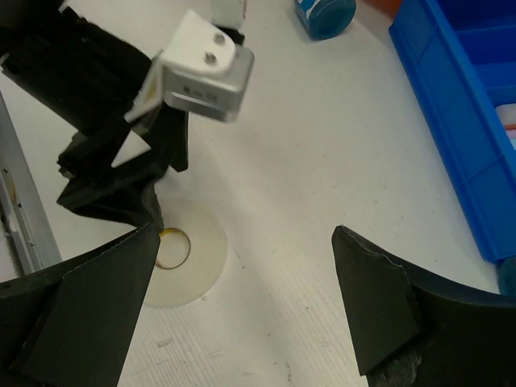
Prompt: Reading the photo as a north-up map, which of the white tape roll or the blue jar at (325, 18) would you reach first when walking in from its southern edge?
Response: The white tape roll

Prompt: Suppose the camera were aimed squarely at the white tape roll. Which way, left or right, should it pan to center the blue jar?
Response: Right

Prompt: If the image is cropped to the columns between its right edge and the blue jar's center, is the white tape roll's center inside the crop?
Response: No

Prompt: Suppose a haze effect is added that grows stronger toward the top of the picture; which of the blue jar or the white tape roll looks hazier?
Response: The blue jar

